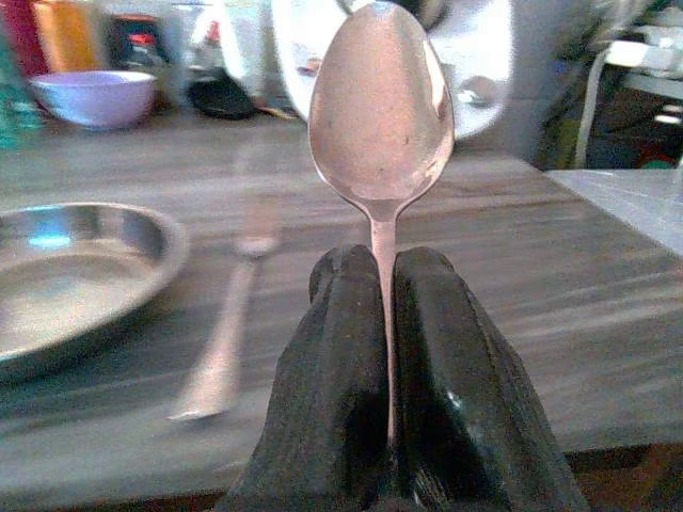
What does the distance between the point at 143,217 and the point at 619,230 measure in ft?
1.161

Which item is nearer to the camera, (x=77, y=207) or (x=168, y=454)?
(x=168, y=454)

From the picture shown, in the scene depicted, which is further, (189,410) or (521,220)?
(521,220)

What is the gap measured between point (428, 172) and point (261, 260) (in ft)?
0.589

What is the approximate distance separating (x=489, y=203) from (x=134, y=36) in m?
0.558

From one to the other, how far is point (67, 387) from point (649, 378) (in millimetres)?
262

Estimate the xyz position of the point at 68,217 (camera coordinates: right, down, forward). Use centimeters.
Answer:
(-17.3, -2.1, 27.2)

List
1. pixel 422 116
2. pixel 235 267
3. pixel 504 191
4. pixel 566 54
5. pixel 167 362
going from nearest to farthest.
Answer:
pixel 422 116 → pixel 167 362 → pixel 235 267 → pixel 504 191 → pixel 566 54

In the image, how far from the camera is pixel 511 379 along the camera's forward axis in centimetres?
6.3

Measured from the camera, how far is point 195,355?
0.204m

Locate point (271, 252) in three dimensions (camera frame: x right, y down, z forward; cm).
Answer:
(-4.8, 0.2, 29.1)

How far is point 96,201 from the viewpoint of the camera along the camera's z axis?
1.187ft

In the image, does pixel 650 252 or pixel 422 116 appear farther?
pixel 650 252

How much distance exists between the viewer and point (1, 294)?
0.234 meters

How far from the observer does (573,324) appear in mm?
235

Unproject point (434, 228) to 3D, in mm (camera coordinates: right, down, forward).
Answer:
(71, -16, 338)

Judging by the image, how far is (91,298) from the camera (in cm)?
23.4

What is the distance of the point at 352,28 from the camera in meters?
0.123

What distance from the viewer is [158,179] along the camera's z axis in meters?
0.414

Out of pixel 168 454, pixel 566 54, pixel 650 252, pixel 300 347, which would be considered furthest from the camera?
pixel 566 54

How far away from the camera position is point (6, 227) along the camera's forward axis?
258 mm

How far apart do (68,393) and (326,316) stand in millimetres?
167
